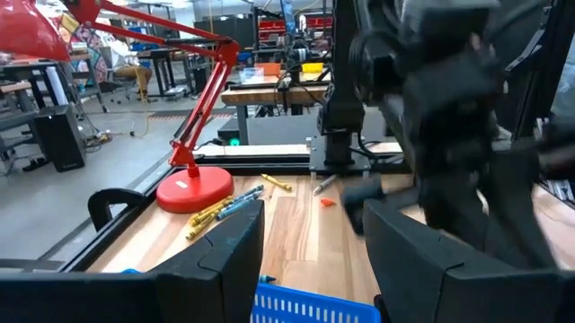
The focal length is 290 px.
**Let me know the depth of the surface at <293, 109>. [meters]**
1.659

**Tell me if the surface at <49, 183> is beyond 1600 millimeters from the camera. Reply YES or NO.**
YES.

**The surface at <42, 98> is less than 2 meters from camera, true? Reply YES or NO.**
NO.

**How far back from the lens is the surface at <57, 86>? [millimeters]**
3568

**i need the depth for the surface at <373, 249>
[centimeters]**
9.6

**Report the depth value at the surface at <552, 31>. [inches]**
18.7

